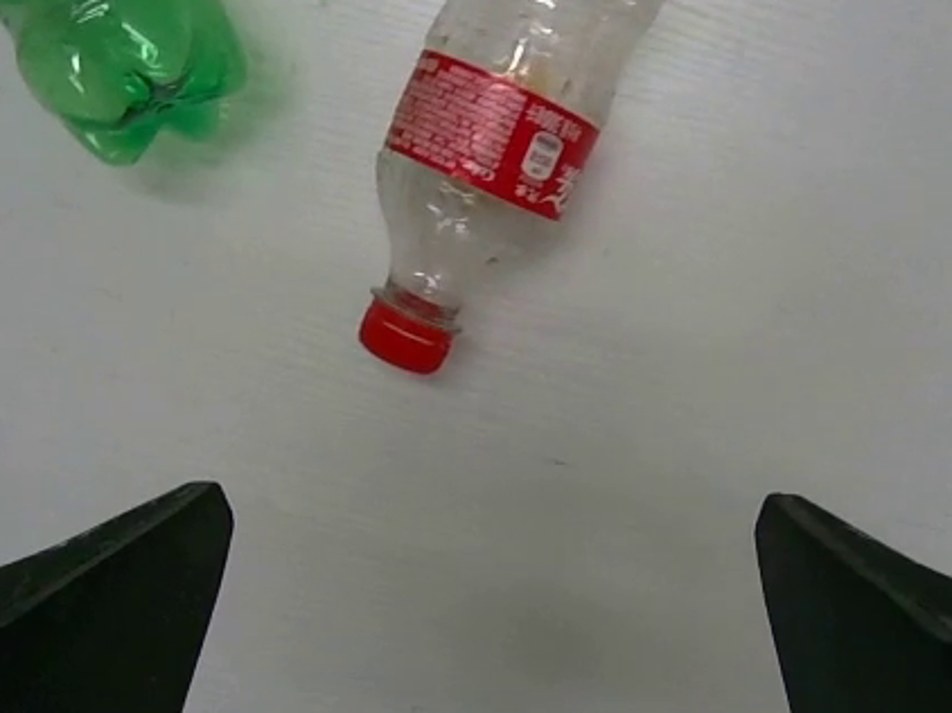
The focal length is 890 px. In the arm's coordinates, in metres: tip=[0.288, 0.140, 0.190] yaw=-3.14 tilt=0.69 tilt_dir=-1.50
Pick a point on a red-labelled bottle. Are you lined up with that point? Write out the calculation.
Red-labelled bottle: pixel (506, 102)
Where the gripper would land, going straight down: (538, 363)
Gap right in the image ≈ -0.007 m
Gap up in the image ≈ 0.084 m
Image right, in the arm's axes = (cos(yaw), sin(yaw)) = (cos(-3.14), sin(-3.14)) = (-1.000, -0.002)
Image up, in the arm's axes = (-sin(yaw), cos(yaw)) = (0.002, -1.000)
Move = gap right × image right + gap up × image up = -0.007 × (-1.000, -0.002) + 0.084 × (0.002, -1.000) = (0.007, -0.084) m
Target = tip + move = (0.288, 0.140) + (0.007, -0.084) = (0.295, 0.056) m
Distance to move = √(0.007² + (-0.084)²) = 0.084 m
Lined up (within 0.02 m)? 0.084 ≥ 0.02, so no
